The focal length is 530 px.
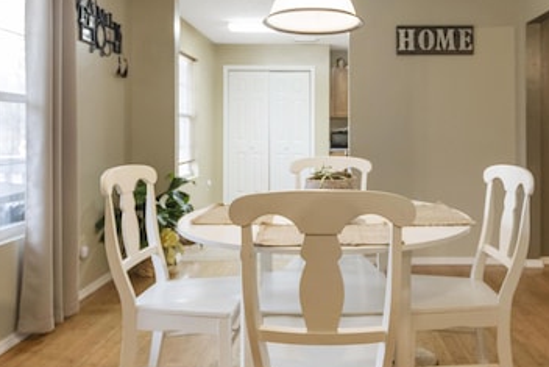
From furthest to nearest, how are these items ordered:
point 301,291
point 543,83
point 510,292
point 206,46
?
point 206,46
point 543,83
point 510,292
point 301,291

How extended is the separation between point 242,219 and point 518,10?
153 inches

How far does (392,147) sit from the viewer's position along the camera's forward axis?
4.36 metres

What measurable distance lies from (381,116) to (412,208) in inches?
128

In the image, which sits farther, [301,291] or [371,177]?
[371,177]

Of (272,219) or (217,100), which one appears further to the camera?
(217,100)

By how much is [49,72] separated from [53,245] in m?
0.93

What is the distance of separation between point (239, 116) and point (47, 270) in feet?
15.0

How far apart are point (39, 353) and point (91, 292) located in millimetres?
1050

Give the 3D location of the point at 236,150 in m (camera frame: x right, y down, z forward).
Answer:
(-0.49, -0.44, 7.34)

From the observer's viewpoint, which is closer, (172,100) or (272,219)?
(272,219)

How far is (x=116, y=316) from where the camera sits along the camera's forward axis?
337 cm

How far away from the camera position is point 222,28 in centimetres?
633

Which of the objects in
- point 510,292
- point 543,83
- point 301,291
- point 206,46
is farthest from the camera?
point 206,46

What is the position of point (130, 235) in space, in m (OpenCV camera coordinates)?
(-0.56, 0.20, 2.20)

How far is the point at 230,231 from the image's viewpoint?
1.90 metres

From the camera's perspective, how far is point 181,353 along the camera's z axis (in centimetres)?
276

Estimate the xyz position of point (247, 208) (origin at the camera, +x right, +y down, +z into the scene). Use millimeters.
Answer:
(-59, 58, 1262)

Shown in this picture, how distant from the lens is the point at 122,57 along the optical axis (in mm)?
4337

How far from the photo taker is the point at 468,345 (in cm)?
265

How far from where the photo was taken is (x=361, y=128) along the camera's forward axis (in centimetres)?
438

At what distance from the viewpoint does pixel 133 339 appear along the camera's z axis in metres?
2.06

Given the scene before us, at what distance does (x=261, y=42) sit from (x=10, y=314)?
5028 millimetres
